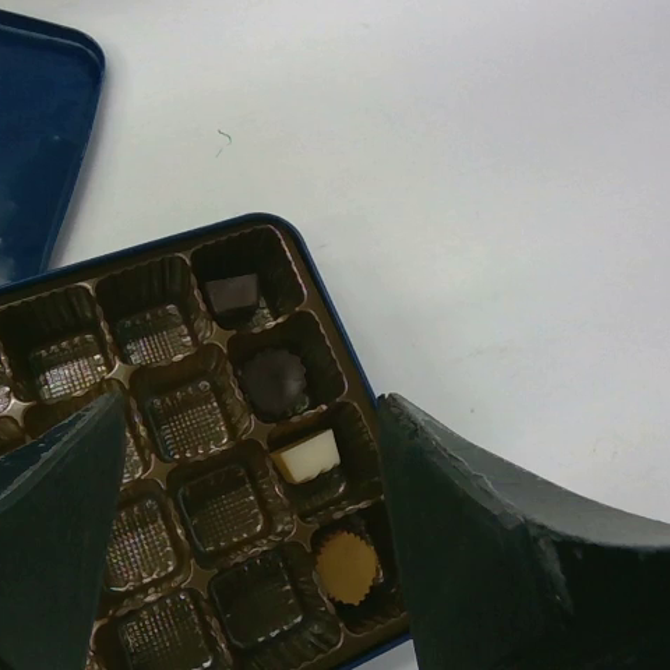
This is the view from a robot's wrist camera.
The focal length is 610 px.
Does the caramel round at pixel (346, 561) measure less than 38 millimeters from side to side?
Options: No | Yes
Yes
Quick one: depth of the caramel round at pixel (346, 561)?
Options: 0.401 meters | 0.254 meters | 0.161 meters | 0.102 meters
0.254 meters
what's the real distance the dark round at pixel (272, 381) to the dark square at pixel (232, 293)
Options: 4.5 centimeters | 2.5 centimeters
4.5 centimeters
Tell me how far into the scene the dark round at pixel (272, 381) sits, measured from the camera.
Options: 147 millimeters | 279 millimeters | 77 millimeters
279 millimeters
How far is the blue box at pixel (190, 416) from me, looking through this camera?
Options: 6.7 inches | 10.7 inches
10.7 inches
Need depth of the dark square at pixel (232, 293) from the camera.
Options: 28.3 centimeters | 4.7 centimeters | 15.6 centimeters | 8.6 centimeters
28.3 centimeters
